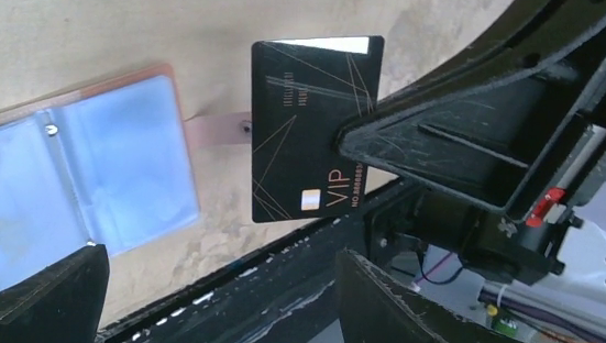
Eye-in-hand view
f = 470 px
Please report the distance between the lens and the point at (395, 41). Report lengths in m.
0.460 m.

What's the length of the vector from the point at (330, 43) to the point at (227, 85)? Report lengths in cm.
14.1 cm.

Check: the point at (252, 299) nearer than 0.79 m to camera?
Yes.

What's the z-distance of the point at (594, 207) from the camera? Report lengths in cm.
72.6 cm.

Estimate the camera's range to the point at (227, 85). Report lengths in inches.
12.4 in.

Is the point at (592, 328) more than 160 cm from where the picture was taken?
No.

